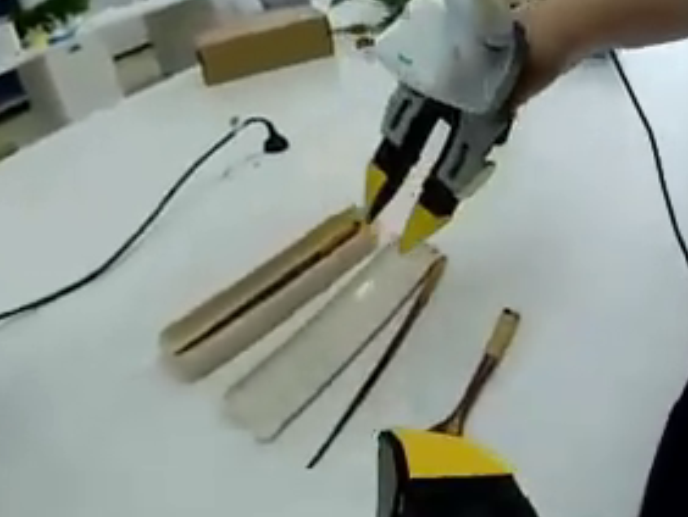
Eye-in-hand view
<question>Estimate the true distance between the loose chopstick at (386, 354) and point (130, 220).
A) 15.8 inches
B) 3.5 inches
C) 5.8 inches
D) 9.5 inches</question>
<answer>A)</answer>
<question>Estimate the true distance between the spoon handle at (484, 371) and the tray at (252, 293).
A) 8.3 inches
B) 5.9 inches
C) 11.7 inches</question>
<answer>A)</answer>
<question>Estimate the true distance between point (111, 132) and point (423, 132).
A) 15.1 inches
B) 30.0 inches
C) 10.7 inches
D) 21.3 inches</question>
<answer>B)</answer>
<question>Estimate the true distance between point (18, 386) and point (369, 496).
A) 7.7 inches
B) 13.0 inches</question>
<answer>B)</answer>
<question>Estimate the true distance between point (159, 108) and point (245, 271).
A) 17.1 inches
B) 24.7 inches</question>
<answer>B)</answer>
